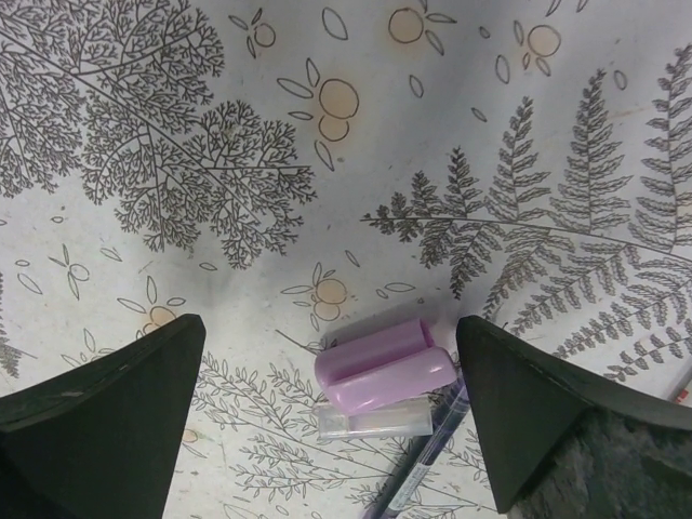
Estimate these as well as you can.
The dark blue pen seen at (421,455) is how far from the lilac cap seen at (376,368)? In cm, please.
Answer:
~5.0 cm
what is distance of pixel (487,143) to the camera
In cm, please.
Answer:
~12.8 cm
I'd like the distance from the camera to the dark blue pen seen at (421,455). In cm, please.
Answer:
~17.1 cm
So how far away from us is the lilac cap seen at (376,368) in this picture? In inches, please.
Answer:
~5.7 in
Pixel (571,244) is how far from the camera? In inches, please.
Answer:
~5.5 in
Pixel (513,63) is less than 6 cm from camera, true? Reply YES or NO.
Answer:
NO
